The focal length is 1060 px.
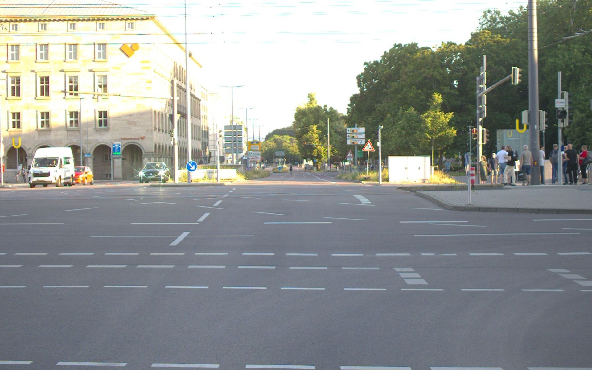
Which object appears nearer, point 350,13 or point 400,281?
point 400,281

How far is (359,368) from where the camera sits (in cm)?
799

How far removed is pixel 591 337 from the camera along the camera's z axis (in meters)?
9.45

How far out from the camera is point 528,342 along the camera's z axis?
9149mm

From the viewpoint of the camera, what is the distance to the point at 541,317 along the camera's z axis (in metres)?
10.5

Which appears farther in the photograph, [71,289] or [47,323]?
[71,289]

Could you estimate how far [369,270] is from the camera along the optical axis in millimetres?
14436

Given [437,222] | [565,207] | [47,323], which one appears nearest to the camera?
[47,323]

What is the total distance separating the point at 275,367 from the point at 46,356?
1.80 m

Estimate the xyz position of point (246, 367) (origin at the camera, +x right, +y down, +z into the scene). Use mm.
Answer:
(-359, 1392, 7945)

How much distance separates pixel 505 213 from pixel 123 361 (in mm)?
18165

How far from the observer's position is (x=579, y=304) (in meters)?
11.3

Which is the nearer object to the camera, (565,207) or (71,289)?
(71,289)

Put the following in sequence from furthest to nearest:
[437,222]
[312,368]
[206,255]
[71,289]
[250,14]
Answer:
[250,14] → [437,222] → [206,255] → [71,289] → [312,368]

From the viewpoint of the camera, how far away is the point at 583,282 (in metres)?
13.2

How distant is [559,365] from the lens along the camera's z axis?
812 centimetres

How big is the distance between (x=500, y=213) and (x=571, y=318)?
49.2 feet

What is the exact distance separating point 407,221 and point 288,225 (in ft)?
8.86

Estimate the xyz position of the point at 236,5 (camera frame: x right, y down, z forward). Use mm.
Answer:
(-1948, -5897, 35641)

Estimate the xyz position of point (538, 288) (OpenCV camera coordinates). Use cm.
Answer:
(291, 127, 1258)

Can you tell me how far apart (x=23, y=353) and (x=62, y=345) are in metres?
0.56

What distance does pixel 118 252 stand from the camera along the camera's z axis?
1670 centimetres

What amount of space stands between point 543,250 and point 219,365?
399 inches
